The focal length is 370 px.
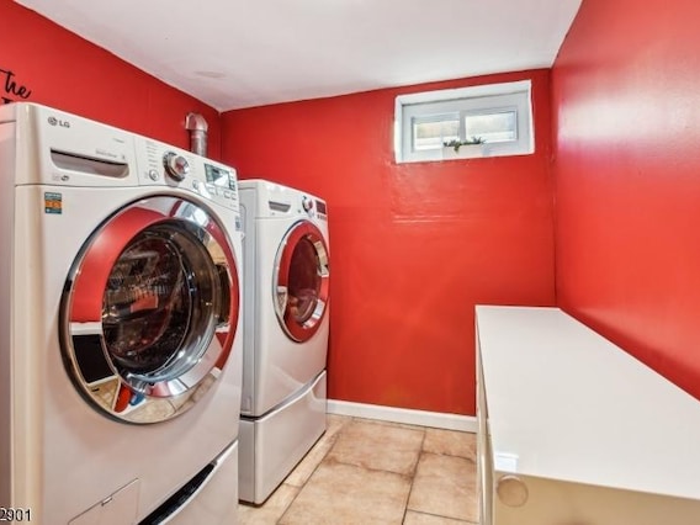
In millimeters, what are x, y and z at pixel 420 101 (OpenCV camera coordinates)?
(426, -961, 2177)

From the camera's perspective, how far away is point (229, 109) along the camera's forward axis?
8.26ft

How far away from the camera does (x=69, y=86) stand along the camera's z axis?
5.35 ft

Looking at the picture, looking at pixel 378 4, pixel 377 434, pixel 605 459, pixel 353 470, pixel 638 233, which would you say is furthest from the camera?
pixel 377 434

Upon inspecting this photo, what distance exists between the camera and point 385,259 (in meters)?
2.18

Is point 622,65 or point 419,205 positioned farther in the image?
point 419,205

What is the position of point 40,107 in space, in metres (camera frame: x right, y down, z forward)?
(-0.59, -0.29, 0.71)

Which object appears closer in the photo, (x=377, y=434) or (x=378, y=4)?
(x=378, y=4)

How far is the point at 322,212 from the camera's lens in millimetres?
2002

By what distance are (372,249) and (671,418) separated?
1.71 meters

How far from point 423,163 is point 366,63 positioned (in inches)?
23.8

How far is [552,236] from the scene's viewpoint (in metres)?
1.91

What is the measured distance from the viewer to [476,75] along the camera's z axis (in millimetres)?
2014

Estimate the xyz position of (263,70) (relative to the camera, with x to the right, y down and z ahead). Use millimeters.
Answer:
(-465, -1031, 1987)

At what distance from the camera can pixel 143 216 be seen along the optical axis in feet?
2.90

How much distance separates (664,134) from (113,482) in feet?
4.75

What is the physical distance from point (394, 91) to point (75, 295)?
195cm

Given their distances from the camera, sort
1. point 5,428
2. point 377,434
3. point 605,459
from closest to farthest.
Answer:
point 605,459, point 5,428, point 377,434

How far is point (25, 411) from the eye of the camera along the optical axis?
709 mm

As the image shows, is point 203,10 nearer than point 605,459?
No

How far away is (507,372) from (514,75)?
1819mm

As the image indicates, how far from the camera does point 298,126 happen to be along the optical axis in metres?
2.35

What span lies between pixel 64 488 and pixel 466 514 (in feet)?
4.35
